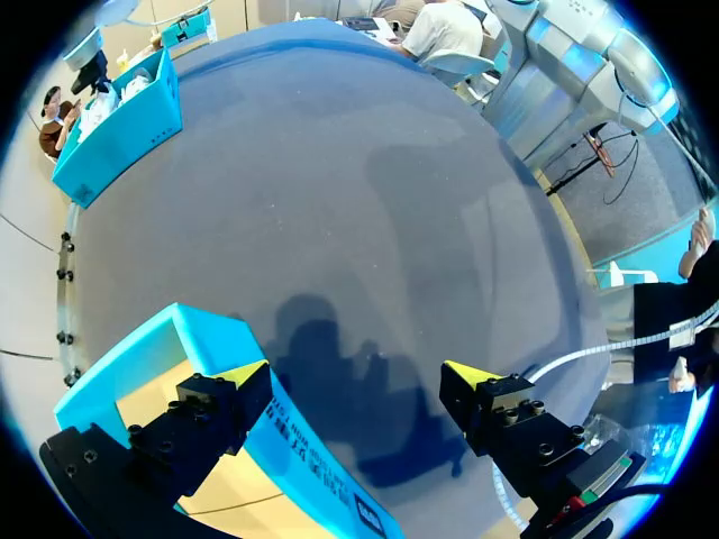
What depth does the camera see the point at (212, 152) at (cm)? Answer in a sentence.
Looking through the camera, the point at (212, 152) is about 30.5 cm away.
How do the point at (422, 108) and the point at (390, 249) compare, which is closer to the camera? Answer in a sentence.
Between the point at (422, 108) and the point at (390, 249), the one that comes first in depth is the point at (390, 249).
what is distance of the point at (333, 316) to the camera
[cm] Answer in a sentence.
Along the camera's viewing axis, the point at (333, 316) is 27.1 cm out.
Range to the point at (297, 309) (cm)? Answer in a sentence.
In camera coordinates, the point at (297, 309) has a depth of 26.7 cm.
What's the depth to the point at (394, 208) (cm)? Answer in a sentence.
From the viewpoint of this photo, the point at (394, 208) is 32.1 cm away.
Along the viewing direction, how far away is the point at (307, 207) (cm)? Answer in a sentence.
The point at (307, 207) lies at roughly 30.2 cm from the camera.
